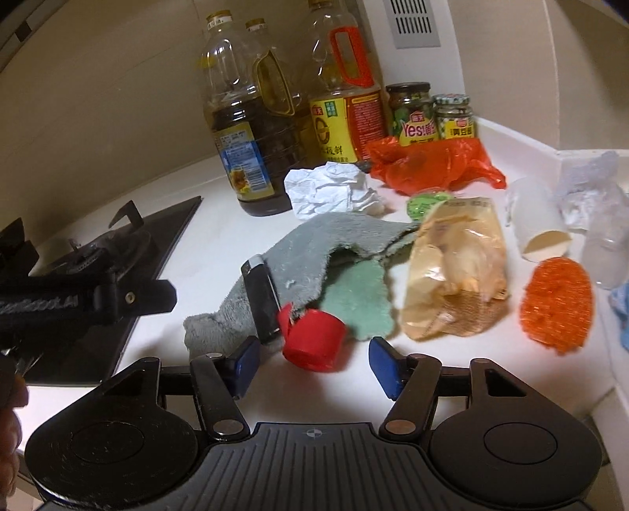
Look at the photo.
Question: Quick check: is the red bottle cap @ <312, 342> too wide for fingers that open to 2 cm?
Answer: Yes

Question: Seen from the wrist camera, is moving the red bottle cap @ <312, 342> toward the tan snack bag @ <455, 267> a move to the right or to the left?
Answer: Right

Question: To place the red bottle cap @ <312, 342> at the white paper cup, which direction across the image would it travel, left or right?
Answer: Right

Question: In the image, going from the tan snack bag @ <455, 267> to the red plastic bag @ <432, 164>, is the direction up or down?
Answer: Up

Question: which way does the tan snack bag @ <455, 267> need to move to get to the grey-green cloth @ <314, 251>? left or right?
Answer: Left

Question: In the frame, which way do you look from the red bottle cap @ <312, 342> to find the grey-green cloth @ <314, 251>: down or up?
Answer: Up

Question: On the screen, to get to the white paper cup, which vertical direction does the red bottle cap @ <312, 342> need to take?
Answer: Up

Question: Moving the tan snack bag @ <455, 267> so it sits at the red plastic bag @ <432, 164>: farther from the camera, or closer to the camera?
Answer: Farther

